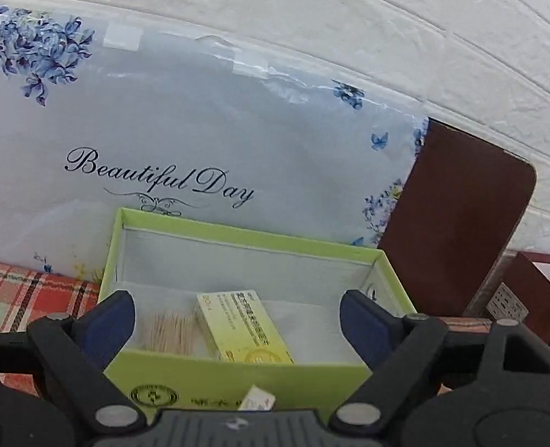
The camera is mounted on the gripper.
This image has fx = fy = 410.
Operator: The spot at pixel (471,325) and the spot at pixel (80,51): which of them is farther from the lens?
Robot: the spot at pixel (471,325)
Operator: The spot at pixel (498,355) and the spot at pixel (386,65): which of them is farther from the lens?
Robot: the spot at pixel (386,65)
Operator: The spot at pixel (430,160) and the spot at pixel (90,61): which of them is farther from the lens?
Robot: the spot at pixel (430,160)
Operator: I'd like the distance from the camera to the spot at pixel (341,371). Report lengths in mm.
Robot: 285 mm
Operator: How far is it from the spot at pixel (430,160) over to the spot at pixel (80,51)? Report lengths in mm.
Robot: 347 mm
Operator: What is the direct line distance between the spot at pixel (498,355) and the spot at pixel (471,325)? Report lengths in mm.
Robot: 515 mm
